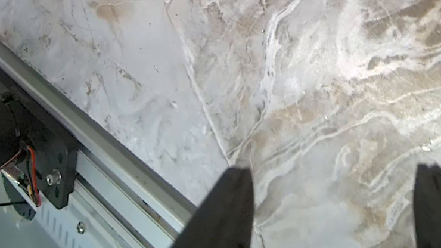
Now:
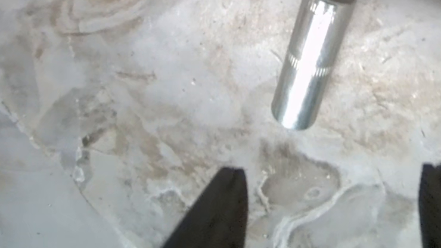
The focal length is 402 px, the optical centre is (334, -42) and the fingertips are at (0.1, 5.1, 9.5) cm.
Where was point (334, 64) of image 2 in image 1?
out of view
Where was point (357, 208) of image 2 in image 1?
out of view
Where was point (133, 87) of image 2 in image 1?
out of view
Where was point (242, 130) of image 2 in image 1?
out of view
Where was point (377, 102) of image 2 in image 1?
out of view
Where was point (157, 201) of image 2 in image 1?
[205, 11]
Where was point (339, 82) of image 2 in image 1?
out of view
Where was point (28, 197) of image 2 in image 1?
[139, 20]
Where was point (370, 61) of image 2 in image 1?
out of view
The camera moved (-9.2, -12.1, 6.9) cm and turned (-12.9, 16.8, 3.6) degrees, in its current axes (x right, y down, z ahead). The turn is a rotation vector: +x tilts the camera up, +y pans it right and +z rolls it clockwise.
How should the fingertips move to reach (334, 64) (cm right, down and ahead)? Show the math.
In image 1: out of view, so can't triangulate
Depth by eye: about 14.5 cm
Right of the camera: about 0.0 cm
Down from the camera: about 3.6 cm
From the fingertips = (right, down, depth) - fingertips = (0.0, 3.6, 14.5) - (0.1, 5.1, 9.5) = (-0.1, -1.5, 5.0) cm
Between the fingers? no
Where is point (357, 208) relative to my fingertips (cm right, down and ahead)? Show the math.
In image 1: out of view, so can't triangulate
Depth by eye: about 16.1 cm
Right of the camera: about 0.9 cm
Down from the camera: about 9.3 cm
From the fingertips = (right, down, depth) - fingertips = (0.9, 9.3, 16.1) - (0.1, 5.1, 9.5) = (0.8, 4.2, 6.6) cm
Between the fingers? no
